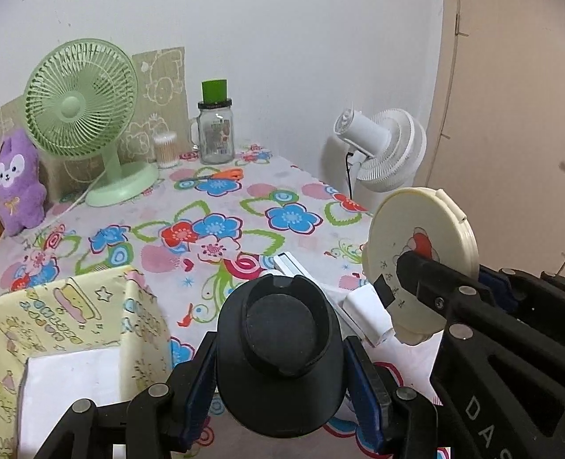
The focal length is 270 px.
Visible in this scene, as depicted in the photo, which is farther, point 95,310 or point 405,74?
point 405,74

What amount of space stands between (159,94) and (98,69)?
10.45 inches

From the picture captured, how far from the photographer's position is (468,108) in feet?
2.855

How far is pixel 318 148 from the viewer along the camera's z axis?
2.929ft

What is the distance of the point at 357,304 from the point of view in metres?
0.248

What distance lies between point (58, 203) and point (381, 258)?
2.175 feet

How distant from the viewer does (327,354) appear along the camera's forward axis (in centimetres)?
9.7

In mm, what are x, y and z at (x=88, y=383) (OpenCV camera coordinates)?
(-182, 134, 173)

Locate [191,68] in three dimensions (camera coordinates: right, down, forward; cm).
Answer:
(-21.3, -39.9, 55.0)

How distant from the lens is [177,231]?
1.232 feet

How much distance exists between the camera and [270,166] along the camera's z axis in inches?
22.41

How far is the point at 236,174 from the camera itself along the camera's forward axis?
1.749 ft

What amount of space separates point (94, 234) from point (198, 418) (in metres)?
0.418

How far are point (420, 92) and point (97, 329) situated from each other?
4.328 feet

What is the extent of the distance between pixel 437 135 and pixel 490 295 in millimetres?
1258

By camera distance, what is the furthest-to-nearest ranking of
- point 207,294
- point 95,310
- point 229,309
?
point 207,294, point 95,310, point 229,309

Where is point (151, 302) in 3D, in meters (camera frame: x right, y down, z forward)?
(-0.103, 0.054, 0.190)

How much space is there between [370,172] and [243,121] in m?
0.399

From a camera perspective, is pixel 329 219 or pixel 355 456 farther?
pixel 329 219

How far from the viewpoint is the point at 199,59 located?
0.548m

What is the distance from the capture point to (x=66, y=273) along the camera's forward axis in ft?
0.968

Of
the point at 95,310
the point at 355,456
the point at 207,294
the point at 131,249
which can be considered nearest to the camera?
the point at 355,456

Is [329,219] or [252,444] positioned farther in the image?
[329,219]
